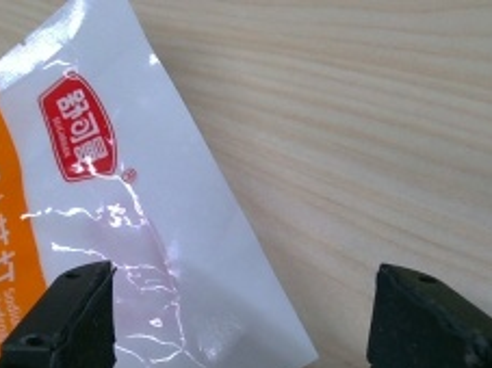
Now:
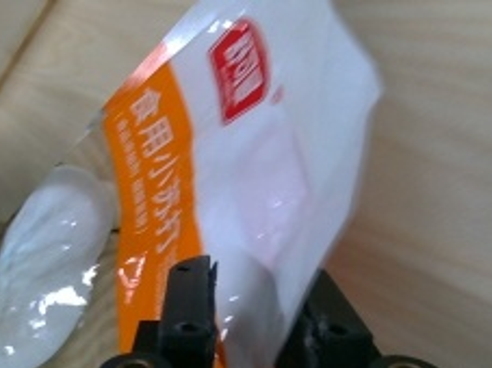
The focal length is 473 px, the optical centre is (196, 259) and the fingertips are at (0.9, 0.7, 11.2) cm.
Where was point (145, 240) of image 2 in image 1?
out of view
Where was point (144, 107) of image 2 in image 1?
out of view
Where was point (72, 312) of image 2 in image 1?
out of view
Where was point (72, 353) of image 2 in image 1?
out of view
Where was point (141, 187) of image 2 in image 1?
out of view
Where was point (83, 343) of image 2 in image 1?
out of view
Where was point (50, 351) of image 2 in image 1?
out of view
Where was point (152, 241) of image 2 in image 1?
out of view
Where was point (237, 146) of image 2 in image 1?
[80, 204]
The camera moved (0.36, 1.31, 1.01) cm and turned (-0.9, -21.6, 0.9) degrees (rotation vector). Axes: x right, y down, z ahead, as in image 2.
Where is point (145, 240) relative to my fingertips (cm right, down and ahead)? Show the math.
In image 1: out of view, so can't triangulate
Depth ≈ 14.9 cm
Right of the camera = (x - centre x) × depth / focal length = (145 - 196) × 14.9 / 473 = -1.6 cm
Down from the camera = (y - centre y) × depth / focal length = (240 - 259) × 14.9 / 473 = -0.6 cm
Offset = (right, down, depth) - fingertips = (-1.6, -0.6, 14.9) - (0.9, 0.7, 11.2) = (-2.5, -1.3, 3.7) cm
Would the fingertips close on that exact spot? no
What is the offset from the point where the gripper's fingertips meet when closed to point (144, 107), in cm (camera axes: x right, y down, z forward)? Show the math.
In image 1: out of view, so can't triangulate
Depth ≈ 17.7 cm
Right of the camera = (x - centre x) × depth / focal length = (144 - 196) × 17.7 / 473 = -1.9 cm
Down from the camera = (y - centre y) × depth / focal length = (107 - 259) × 17.7 / 473 = -5.7 cm
Offset = (right, down, depth) - fingertips = (-1.9, -5.7, 17.7) - (0.9, 0.7, 11.2) = (-2.8, -6.4, 6.5) cm
Would the fingertips close on that exact spot? no
